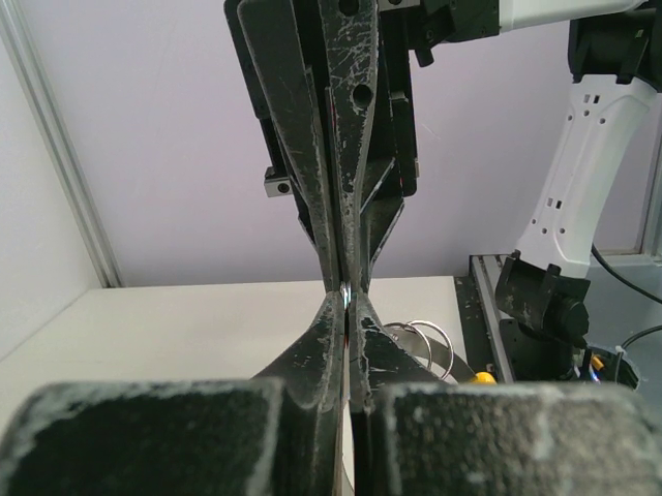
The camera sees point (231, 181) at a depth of 81.8 centimeters.
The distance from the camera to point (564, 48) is 64.8 centimeters.
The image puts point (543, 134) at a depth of 70.3 centimeters.
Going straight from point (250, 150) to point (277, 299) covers 26.4 centimeters.
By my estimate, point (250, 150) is 78.9 centimeters from the camera.
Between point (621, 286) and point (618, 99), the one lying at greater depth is point (621, 286).
